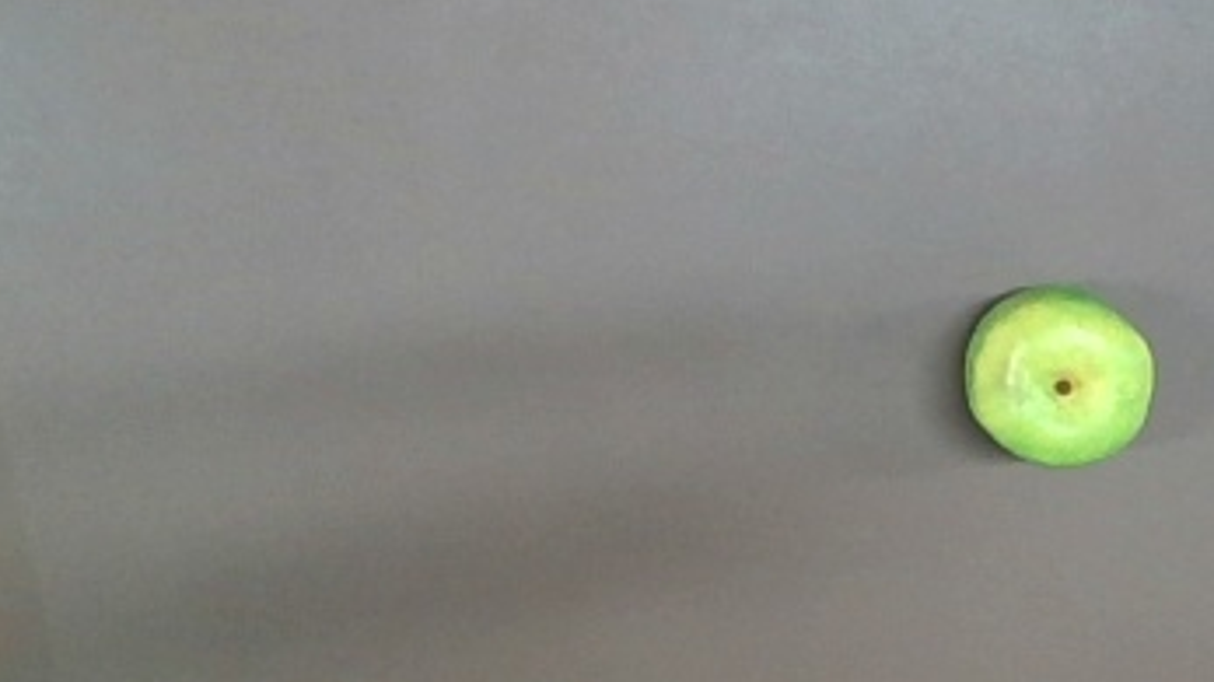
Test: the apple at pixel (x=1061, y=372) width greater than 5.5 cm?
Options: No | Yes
Yes
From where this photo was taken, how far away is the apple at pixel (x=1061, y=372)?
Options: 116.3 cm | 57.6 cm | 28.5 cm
57.6 cm
